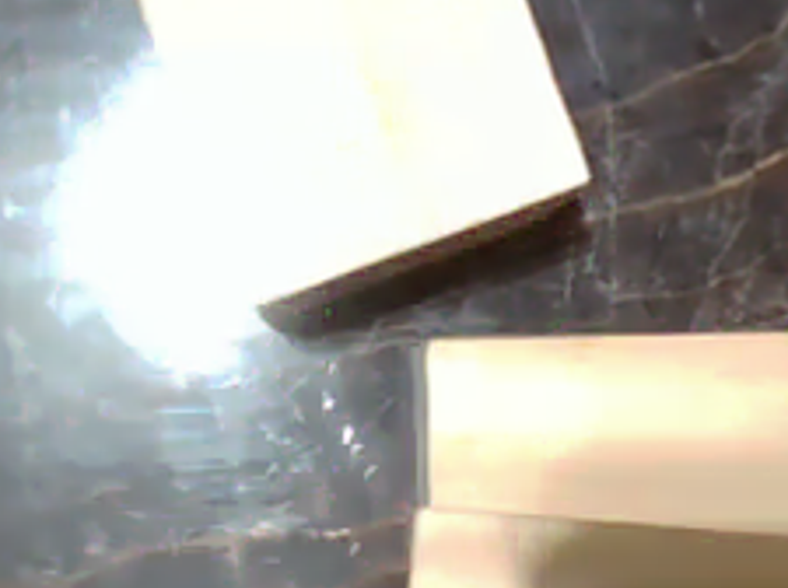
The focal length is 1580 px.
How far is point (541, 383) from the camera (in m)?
0.254
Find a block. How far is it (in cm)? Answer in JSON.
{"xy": [334, 5], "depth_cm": 25.4}
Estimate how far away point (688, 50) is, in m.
0.310
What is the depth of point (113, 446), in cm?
31.3
